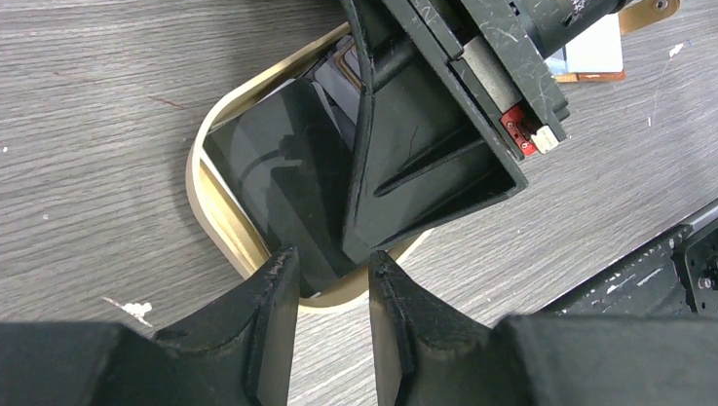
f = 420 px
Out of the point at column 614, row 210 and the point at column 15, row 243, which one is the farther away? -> the point at column 614, row 210
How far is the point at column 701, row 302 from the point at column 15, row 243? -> 49.8 centimetres
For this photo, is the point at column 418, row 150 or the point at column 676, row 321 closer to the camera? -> the point at column 676, row 321
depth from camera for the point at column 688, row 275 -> 37.5 centimetres
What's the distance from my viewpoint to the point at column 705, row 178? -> 42.1 centimetres
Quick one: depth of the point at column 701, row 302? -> 38.3 centimetres
